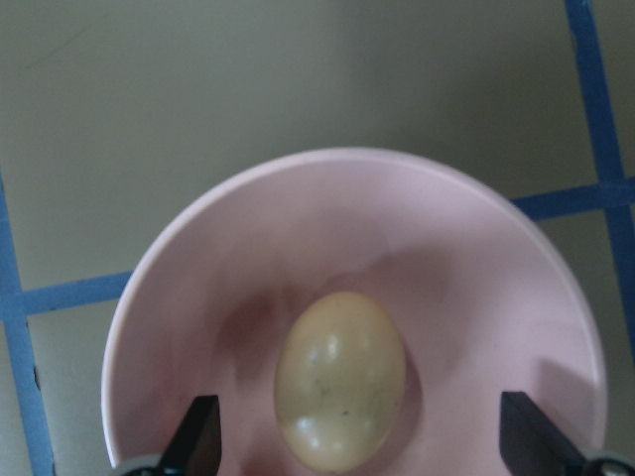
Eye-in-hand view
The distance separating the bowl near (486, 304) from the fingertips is 5.7 cm.
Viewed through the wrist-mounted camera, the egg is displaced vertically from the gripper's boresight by 1.7 cm up.
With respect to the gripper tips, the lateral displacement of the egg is 0.6 cm left.
